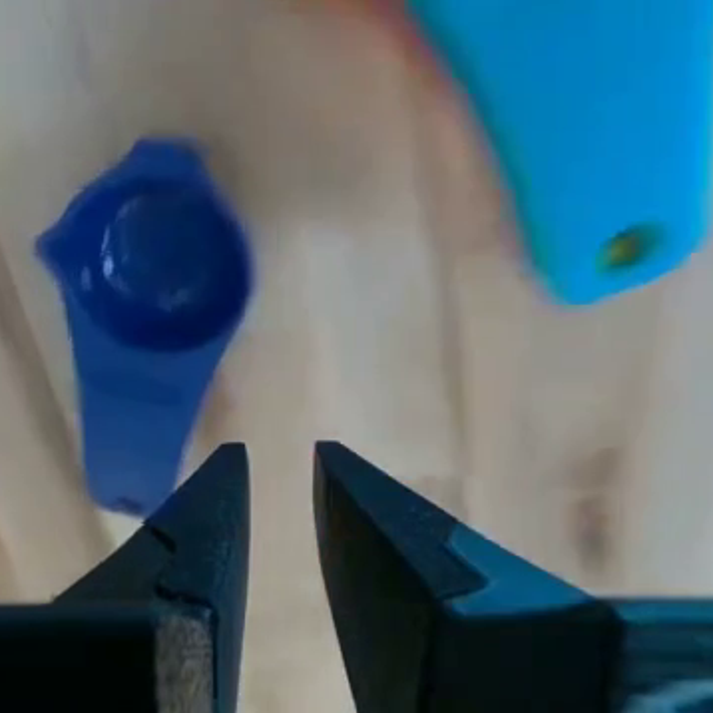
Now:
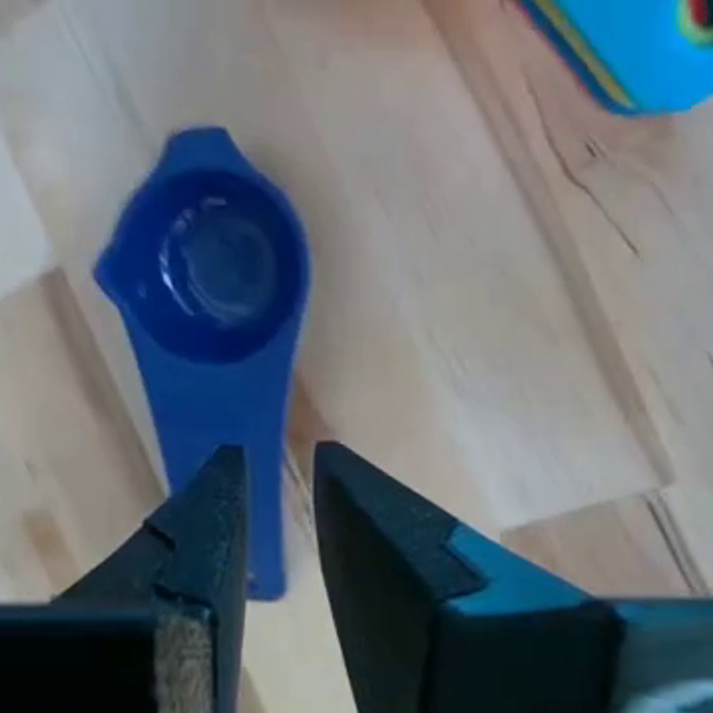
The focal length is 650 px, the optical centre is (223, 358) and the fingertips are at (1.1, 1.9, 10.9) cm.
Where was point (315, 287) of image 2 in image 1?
[254, 306]
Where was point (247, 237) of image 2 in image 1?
[192, 239]
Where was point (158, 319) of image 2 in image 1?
[96, 300]
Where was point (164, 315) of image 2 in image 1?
[102, 297]
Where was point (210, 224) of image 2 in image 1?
[155, 217]
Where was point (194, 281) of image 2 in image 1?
[131, 267]
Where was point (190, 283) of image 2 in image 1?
[128, 268]
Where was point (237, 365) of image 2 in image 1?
[171, 355]
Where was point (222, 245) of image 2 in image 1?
[164, 239]
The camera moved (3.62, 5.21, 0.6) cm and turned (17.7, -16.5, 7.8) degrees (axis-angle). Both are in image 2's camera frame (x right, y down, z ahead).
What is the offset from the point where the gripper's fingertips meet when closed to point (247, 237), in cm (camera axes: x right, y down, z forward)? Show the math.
Match in image 1: (192, 239)
Lens distortion: small
Corrected for the turn = (192, 239) rotated by (-17.7, 16.5, -7.8) degrees = (380, 434)
Shift in y = 434 - 237 = 197 px
Pixels from centre = 434 - 358 = 76 px
Depth = (focal length * move down - pixels from centre * move ahead) / shift = (650 * 5.21 - 76 * 0.6) / 197 = (3386.5 - 45.6) / 197 = 3340.9 / 197 = 17.0 cm
Right of the camera = (x - centre x) * depth / focal length = (247 - 223) * 17.0 / 650 = 0.6 cm
Down from the camera = (y - centre y) * depth / focal length = (237 - 358) * 17.0 / 650 = -3.2 cm
Offset = (right, down, depth) - fingertips = (0.6, -3.2, 17.0) - (1.1, 1.9, 10.9) = (-0.5, -5.1, 6.1) cm
Would the fingertips close on that exact spot? no
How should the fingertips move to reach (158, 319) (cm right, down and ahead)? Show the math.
Match in image 1: (96, 300)
Lens distortion: small
Corrected for the turn = (96, 300) rotated by (-17.7, 16.5, -7.8) degrees = (292, 509)
Shift in y = 509 - 319 = 190 px
Pixels from centre = 509 - 358 = 151 px
Depth = (focal length * move down - pixels from centre * move ahead) / shift = (650 * 5.21 - 151 * 0.6) / 190 = (3386.5 - 90.6) / 190 = 3295.9 / 190 = 17.3 cm
Right of the camera = (x - centre x) * depth / focal length = (158 - 223) * 17.3 / 650 = -1.7 cm
Down from the camera = (y - centre y) * depth / focal length = (319 - 358) * 17.3 / 650 = -1.0 cm
Offset = (right, down, depth) - fingertips = (-1.7, -1.0, 17.3) - (1.1, 1.9, 10.9) = (-2.8, -2.9, 6.4) cm
Would the fingertips close on that exact spot? no
